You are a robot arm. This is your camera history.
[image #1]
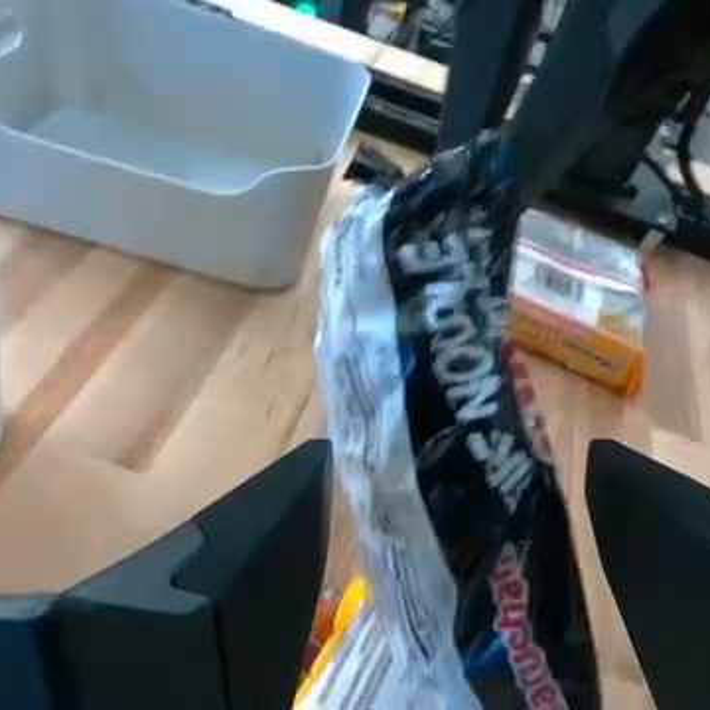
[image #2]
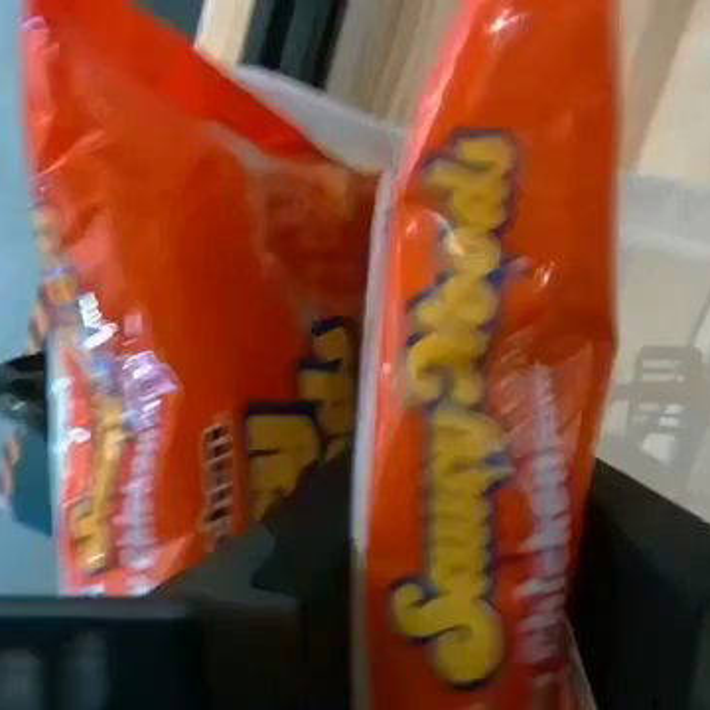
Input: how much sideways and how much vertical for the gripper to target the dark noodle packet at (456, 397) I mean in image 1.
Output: Left: 0.003m; up: 0.015m
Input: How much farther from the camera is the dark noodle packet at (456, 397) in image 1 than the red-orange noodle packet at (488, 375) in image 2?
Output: 0.035m
